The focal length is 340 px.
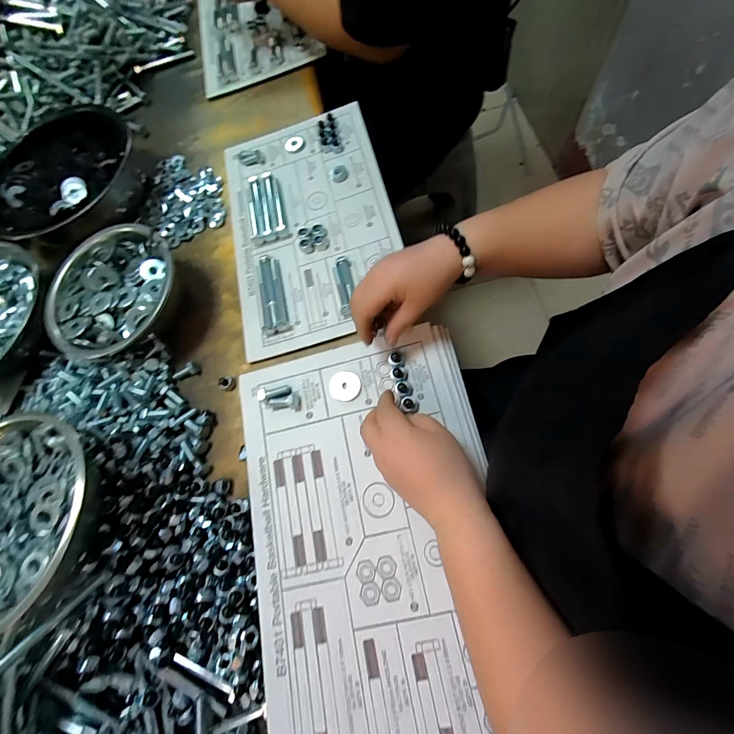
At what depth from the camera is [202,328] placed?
1.466 feet

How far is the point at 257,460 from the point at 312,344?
0.478 ft

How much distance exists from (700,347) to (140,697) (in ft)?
1.656

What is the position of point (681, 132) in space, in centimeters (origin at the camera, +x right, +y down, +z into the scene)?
(19.7, -14.7, 21.2)

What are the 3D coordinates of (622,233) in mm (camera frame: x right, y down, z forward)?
(209, -110, 277)

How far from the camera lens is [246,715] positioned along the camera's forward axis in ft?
0.988

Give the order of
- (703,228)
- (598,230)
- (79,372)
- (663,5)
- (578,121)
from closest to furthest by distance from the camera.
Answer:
(703,228) → (598,230) → (79,372) → (663,5) → (578,121)

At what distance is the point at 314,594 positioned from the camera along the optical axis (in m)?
0.309

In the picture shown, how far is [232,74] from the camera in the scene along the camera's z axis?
604mm

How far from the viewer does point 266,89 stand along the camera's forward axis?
1.949 feet

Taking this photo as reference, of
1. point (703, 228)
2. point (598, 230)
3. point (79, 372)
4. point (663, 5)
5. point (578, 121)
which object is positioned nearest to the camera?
point (703, 228)

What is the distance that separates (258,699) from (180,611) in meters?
0.104

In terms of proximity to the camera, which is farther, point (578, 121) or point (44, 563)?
point (578, 121)

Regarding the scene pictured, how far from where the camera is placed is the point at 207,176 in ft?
1.763

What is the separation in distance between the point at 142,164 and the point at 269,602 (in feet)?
2.298

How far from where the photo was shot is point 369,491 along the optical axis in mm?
329

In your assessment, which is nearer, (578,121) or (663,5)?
(663,5)

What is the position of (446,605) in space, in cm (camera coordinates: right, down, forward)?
(6.8, 20.3, 28.8)

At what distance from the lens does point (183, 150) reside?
580mm

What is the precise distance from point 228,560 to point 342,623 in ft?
0.419

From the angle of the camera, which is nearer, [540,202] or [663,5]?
[540,202]

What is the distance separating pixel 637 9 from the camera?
2.615 ft

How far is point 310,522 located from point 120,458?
0.216 metres
